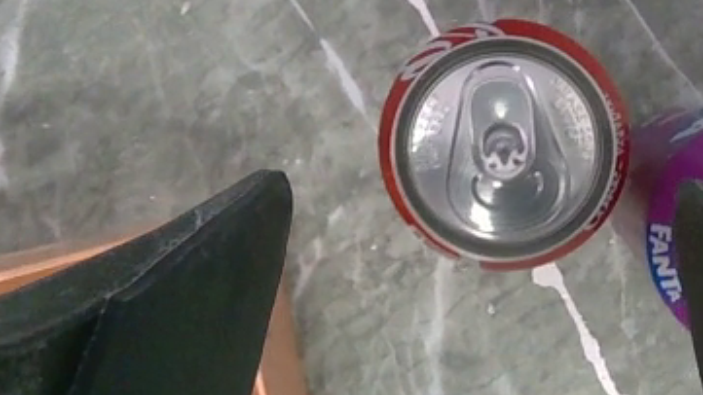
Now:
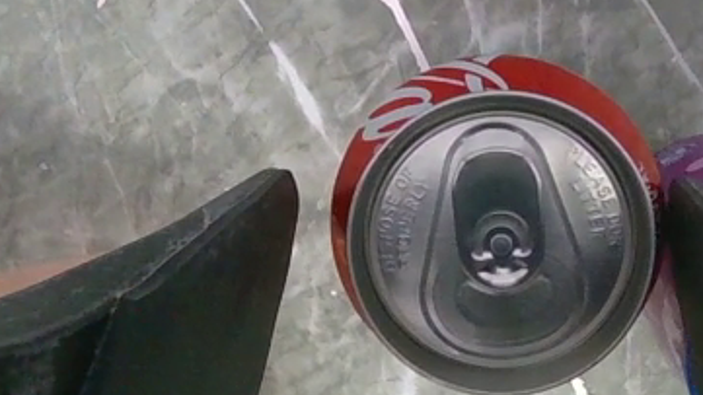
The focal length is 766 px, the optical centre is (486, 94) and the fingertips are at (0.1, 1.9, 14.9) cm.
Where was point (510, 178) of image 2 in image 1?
[509, 100]
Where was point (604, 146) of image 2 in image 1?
[577, 77]
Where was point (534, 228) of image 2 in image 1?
[527, 137]
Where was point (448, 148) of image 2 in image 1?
[463, 80]
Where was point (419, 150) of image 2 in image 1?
[442, 83]
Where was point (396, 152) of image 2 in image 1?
[425, 85]
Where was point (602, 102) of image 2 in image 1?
[578, 49]
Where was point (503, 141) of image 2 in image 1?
[503, 73]
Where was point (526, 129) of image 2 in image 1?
[520, 65]
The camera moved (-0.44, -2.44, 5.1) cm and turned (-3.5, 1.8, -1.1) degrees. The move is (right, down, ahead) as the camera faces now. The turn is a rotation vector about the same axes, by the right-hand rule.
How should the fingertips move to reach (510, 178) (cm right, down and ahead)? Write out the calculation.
In image 1: (509, 100)
Lens distortion: small
Without the rotation = (509, 100) rotated by (3.5, -1.8, 1.1) degrees = (485, 53)
Disparity in y = 53 − 178 = -125 px
Pixels from centre = 53 − 94 = -41 px
Depth = (focal length × move down − pixels from centre × move ahead) ÷ disparity = (766 × (-2.44) − (-41) × 5.1) ÷ (-125) = (-1869.04 − (-209.1)) ÷ (-125) = -1659.94 ÷ (-125) = 13.3 cm
Right of the camera = (x − centre x) × depth ÷ focal length = (510 − 486) × 13.3 ÷ 766 = 0.4 cm
Down from the camera = (y − centre y) × depth ÷ focal length = (178 − 94) × 13.3 ÷ 766 = 1.5 cm
From the fingertips = (right, down, depth) − fingertips = (0.4, 1.5, 13.3) − (0.1, 1.9, 14.9) = (0.3, -0.4, -1.6) cm
Is that point where the fingertips would close? maybe
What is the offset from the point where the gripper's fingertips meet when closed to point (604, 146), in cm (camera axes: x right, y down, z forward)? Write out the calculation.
In image 1: (577, 77)
Lens distortion: small
Without the rotation = (577, 77) rotated by (3.5, -1.8, 1.1) degrees = (554, 32)
Disparity in y = 32 − 146 = -114 px
Pixels from centre = 32 − 94 = -62 px
Depth = (focal length × move down − pixels from centre × move ahead) ÷ disparity = (766 × (-2.44) − (-62) × 5.1) ÷ (-114) = (-1869.04 − (-316.2)) ÷ (-114) = -1552.84 ÷ (-114) = 13.6 cm
Right of the camera = (x − centre x) × depth ÷ focal length = (604 − 486) × 13.6 ÷ 766 = 2.1 cm
Down from the camera = (y − centre y) × depth ÷ focal length = (146 − 94) × 13.6 ÷ 766 = 0.9 cm
From the fingertips = (right, down, depth) − fingertips = (2.1, 0.9, 13.6) − (0.1, 1.9, 14.9) = (2.0, -1.0, -1.3) cm
Is that point where the fingertips would close? maybe
